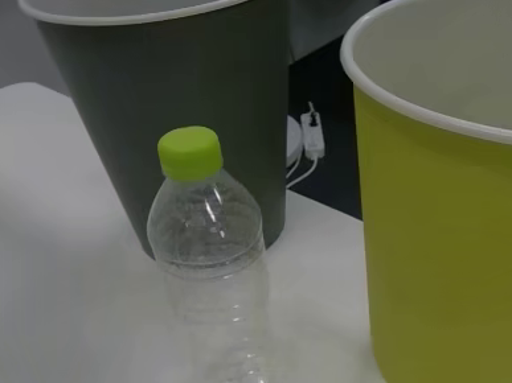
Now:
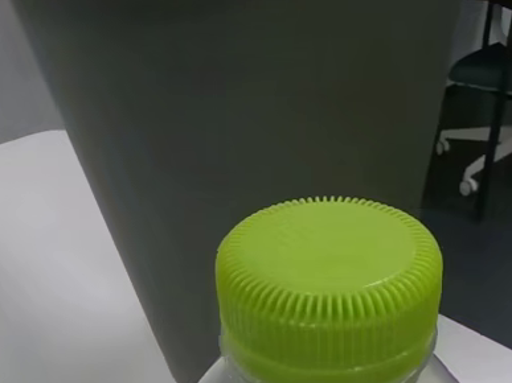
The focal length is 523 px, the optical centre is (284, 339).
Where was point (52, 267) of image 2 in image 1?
[48, 192]
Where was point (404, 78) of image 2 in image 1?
[252, 62]
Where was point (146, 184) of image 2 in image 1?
[123, 126]
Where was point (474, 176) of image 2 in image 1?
hidden
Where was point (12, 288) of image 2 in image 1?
[23, 208]
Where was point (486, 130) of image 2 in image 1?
hidden
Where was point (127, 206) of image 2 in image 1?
[112, 139]
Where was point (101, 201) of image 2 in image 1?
[95, 137]
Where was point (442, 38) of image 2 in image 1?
[272, 38]
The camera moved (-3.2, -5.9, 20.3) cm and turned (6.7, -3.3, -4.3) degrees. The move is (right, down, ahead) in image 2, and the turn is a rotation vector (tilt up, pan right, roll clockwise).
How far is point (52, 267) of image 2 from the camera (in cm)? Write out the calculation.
Same point in image 1: (48, 192)
Lens distortion: small
Without the rotation = (48, 192) rotated by (-6.7, 3.3, 4.3) degrees = (98, 244)
Shift in x = 98 - 52 = 46 px
Pixels from centre = 98 - 284 = -186 px
Depth = (focal length * move right - pixels from centre * move ahead) / shift = (523 * (-3.2) - (-186) * 20.3) / 46 = (-1673.6 - (-3775.8)) / 46 = 2102.2 / 46 = 45.7 cm
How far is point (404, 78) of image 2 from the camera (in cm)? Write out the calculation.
Same point in image 1: (252, 62)
Lens distortion: small
Without the rotation = (252, 62) rotated by (-6.7, 3.3, 4.3) degrees = (301, 136)
Shift in x = 301 - 404 = -103 px
Pixels from centre = 301 - 284 = 17 px
Depth = (focal length * move right - pixels from centre * move ahead) / shift = (523 * (-3.2) - 17 * 20.3) / (-103) = (-1673.6 - 345.1) / (-103) = -2018.7 / (-103) = 19.6 cm
